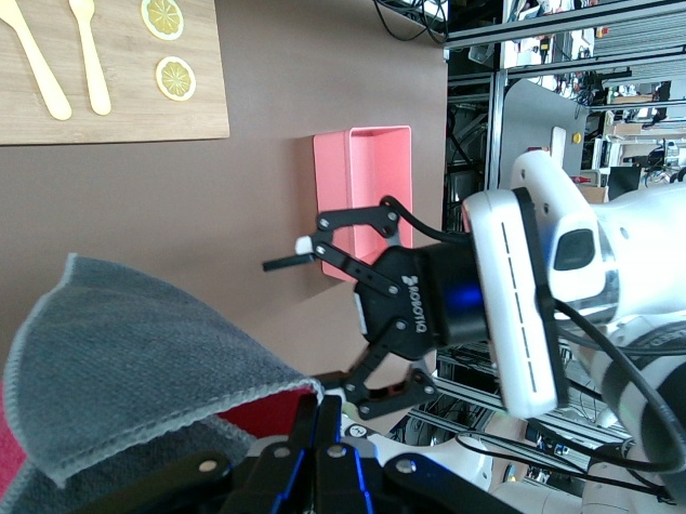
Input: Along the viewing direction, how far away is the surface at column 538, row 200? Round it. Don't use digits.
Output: Ten inches
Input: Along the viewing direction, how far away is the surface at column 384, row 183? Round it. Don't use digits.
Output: Thirty-nine inches
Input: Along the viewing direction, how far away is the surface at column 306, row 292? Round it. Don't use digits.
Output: Thirty-five inches
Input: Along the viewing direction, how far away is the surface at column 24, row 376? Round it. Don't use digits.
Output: Seven inches
